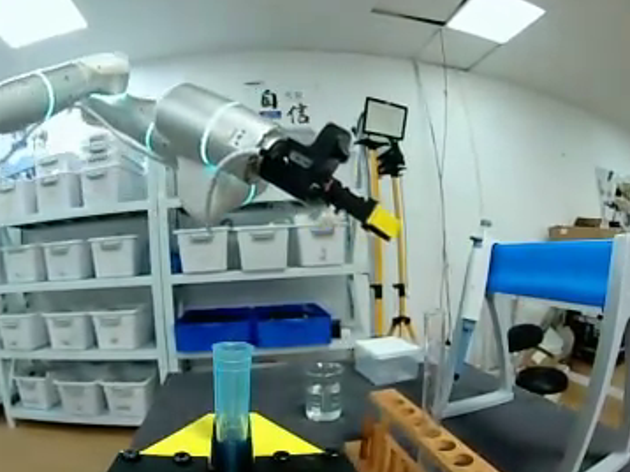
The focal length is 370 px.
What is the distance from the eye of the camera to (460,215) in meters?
2.853

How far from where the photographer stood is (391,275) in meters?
2.614

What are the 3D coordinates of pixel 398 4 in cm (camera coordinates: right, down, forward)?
(64.4, -155.7, 212.3)

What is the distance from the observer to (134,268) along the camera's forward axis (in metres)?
1.884

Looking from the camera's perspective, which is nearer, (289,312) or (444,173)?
(289,312)

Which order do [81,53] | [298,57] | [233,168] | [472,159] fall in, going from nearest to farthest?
1. [233,168]
2. [81,53]
3. [298,57]
4. [472,159]

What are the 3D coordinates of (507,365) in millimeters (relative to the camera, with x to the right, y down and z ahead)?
(341, 202, 548)

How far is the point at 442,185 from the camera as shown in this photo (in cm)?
283.7

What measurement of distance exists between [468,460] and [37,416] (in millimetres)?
2447

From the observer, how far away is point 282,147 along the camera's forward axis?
470mm

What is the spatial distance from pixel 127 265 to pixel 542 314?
3348 millimetres

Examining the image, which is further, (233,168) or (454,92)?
(454,92)

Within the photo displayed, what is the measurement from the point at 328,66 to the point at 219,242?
172.5 cm

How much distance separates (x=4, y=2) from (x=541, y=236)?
4409 mm

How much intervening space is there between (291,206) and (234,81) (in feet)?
3.538

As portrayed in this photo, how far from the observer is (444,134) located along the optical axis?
9.440 ft

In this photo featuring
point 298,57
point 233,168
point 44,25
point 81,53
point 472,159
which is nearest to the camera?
point 233,168

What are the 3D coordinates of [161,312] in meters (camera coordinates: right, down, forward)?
(-0.820, 0.405, 1.838)

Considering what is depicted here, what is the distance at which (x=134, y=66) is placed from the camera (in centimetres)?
241.9

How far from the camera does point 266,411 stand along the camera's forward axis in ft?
1.928

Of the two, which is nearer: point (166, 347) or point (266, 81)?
point (166, 347)

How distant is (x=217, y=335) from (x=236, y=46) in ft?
6.839

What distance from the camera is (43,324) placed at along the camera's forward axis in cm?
177.6
